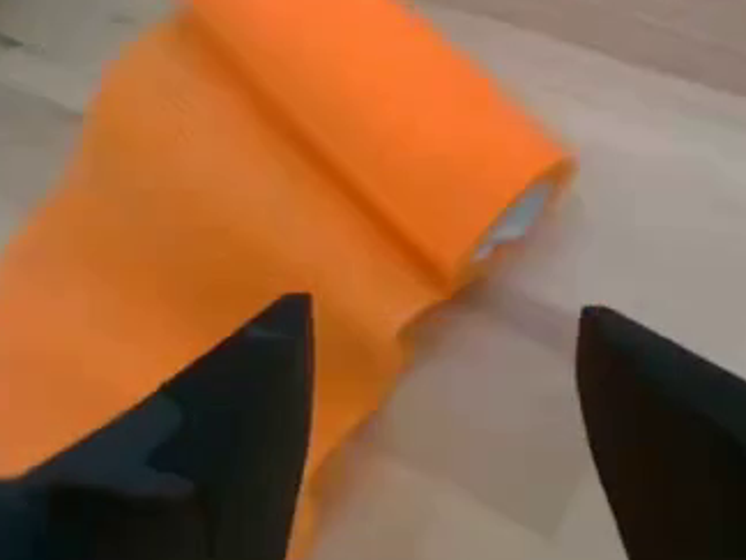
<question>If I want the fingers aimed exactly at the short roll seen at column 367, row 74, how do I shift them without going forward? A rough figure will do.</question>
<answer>Left: 1 centimeter, up: 3 centimeters.</answer>
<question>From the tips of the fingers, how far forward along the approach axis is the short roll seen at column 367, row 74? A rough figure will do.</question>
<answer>6 centimeters.</answer>
